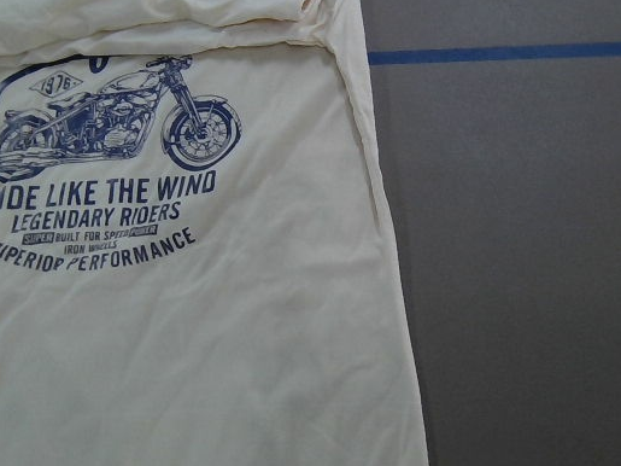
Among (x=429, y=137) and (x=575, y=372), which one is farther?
(x=429, y=137)

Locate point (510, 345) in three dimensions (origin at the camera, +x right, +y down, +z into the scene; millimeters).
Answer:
(108, 61, 296)

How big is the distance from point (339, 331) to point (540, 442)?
118 millimetres

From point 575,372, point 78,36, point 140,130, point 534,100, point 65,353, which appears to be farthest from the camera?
point 78,36

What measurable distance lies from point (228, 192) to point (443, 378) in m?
0.166

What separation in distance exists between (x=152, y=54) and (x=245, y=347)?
218 mm

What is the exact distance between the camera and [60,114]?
0.384m

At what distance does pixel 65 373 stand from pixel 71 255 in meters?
0.072

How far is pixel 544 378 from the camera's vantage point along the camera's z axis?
0.945 feet

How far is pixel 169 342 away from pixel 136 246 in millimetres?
62

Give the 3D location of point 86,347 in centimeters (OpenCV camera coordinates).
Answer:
(-12.7, 6.5, 31.9)

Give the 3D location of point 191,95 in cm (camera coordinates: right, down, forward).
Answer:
(-8.0, -9.1, 37.7)

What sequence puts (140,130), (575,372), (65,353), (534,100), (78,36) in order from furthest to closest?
(78,36)
(140,130)
(534,100)
(65,353)
(575,372)

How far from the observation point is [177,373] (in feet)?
1.017

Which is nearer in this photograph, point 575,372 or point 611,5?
point 575,372

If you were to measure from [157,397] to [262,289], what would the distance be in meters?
0.082

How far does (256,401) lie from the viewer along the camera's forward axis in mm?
301

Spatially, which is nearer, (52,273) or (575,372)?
(575,372)

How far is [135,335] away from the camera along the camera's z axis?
32.0cm

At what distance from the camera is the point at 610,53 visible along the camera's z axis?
349 millimetres

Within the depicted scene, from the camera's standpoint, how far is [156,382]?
31.0 cm

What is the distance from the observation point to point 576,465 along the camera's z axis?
0.892 feet

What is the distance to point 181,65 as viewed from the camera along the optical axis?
1.270 ft
